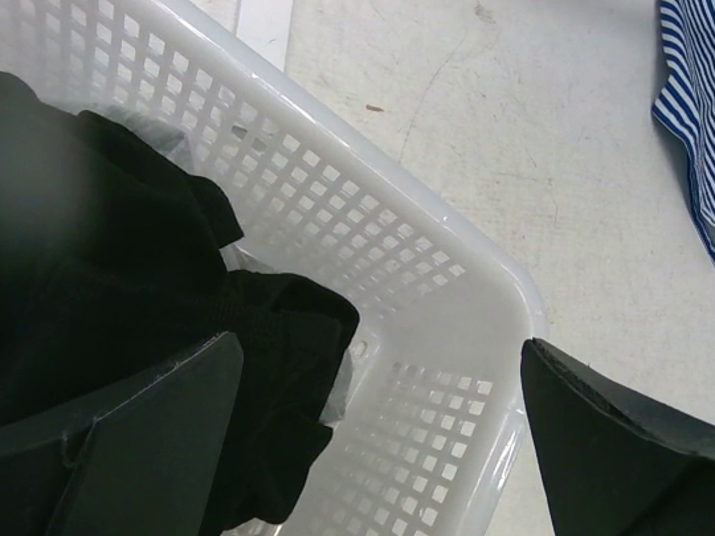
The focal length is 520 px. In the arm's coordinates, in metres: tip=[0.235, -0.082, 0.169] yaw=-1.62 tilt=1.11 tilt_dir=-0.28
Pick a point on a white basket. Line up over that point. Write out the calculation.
White basket: at (412, 242)
Going straight down, the gripper lands at: (311, 356)
Error right in the picture: about 0.044 m
Error up in the picture: about 0.053 m
Picture right, in the arm's axes = (cos(yaw), sin(yaw)) = (cos(-1.62), sin(-1.62)) = (-0.049, -0.999)
Picture up, in the arm's axes = (-sin(yaw), cos(yaw)) = (0.999, -0.049)
Move = error right * picture right + error up * picture up = 0.044 * (-0.049, -0.999) + 0.053 * (0.999, -0.049) = (0.051, -0.047) m
New position = tip + move = (0.235, -0.082) + (0.051, -0.047) = (0.286, -0.129) m
Distance to move = sqrt(0.051^2 + (-0.047)^2) = 0.069 m
Lined up before moving (within 0.02 m)? 0.069 >= 0.02, so no
